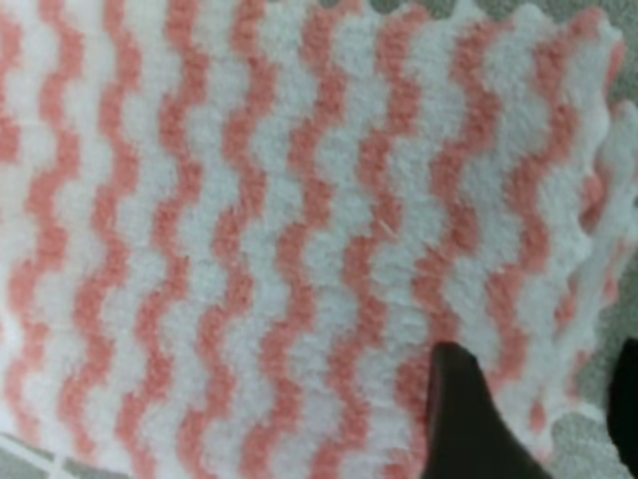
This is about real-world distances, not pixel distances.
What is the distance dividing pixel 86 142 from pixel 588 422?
5.81 inches

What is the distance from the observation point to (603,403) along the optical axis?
0.488 ft

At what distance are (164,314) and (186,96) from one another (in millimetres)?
58

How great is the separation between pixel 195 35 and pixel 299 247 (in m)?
0.06

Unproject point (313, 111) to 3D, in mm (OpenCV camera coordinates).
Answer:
(1, -36, 150)

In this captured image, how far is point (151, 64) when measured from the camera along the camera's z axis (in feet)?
0.52

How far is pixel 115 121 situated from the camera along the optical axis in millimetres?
162

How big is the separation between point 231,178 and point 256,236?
0.053 feet

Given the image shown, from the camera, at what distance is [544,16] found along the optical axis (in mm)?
138

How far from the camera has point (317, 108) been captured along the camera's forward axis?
5.89 inches

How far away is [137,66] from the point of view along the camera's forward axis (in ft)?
0.52

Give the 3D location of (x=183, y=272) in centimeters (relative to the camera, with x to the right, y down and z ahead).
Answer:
(-3.3, 0.4, 16.1)

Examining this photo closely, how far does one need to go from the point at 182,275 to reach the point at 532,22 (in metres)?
0.10

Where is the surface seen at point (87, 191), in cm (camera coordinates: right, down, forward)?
(-6.0, -1.8, 16.5)

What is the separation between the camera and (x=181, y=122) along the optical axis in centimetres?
15.8

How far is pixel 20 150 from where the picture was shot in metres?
0.17

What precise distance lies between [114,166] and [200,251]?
0.109ft

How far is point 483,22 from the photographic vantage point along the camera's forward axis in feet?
0.46
